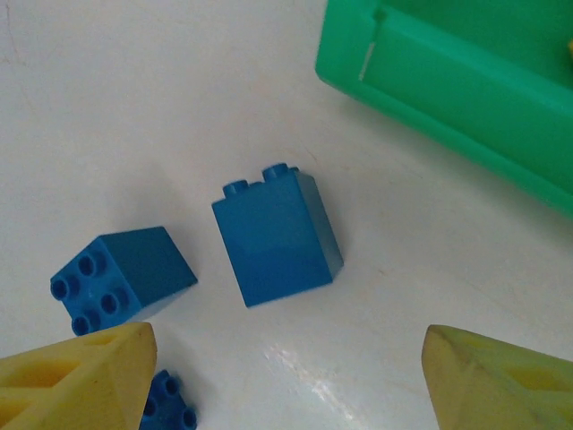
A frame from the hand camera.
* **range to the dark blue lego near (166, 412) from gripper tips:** 9.2cm
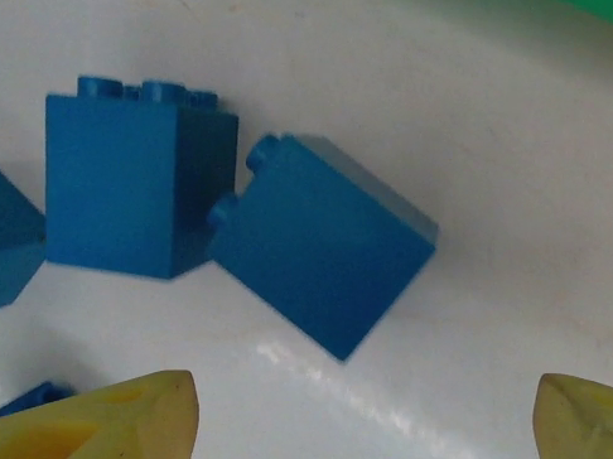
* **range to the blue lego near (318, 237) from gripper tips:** 3.2cm
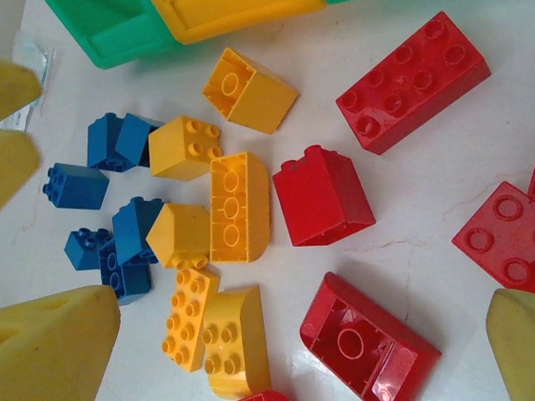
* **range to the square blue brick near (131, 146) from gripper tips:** 22.9cm
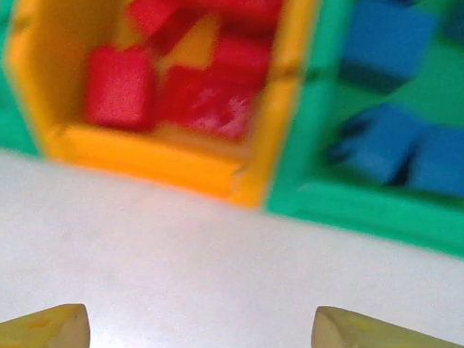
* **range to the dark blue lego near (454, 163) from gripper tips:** 14.7cm
